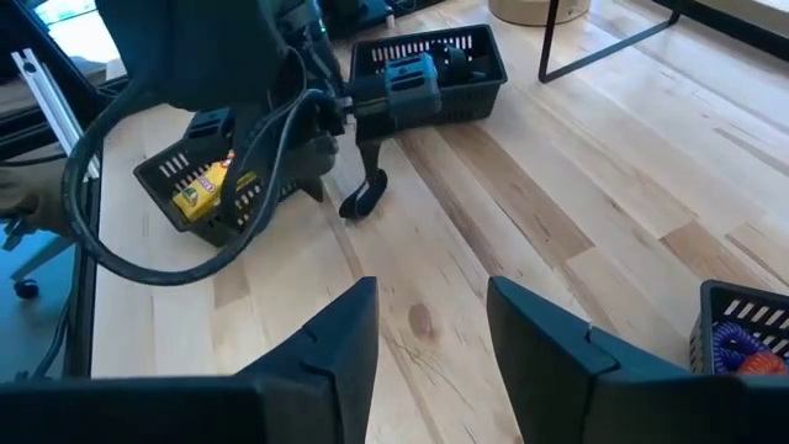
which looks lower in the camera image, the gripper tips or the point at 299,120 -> the gripper tips
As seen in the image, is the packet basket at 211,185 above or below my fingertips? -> above
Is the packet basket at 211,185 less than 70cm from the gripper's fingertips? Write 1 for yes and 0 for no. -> 1
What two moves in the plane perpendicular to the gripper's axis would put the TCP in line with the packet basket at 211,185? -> left by 18.4cm, down by 4.0cm
